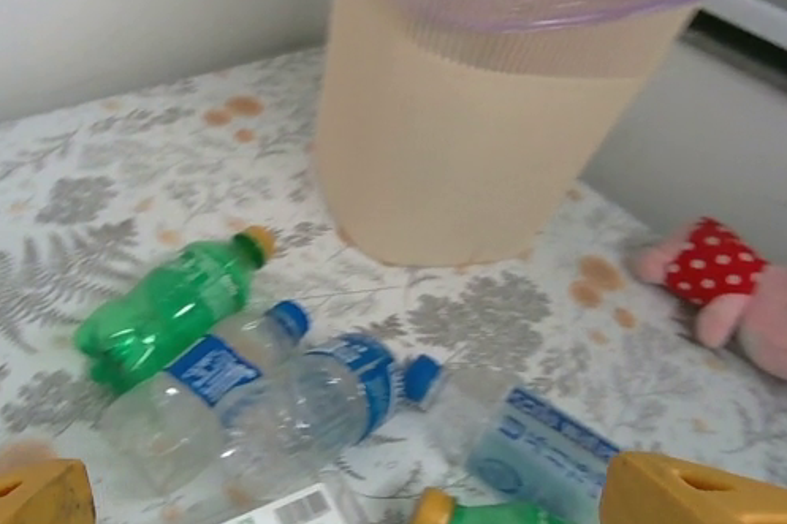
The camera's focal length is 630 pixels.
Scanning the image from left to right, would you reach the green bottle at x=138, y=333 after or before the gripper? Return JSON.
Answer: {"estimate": "before"}
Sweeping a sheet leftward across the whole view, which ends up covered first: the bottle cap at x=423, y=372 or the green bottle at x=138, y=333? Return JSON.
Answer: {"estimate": "the bottle cap"}
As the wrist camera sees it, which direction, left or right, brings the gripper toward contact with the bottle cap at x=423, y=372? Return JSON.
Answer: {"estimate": "right"}
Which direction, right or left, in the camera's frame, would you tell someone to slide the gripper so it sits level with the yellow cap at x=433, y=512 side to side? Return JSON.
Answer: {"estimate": "right"}
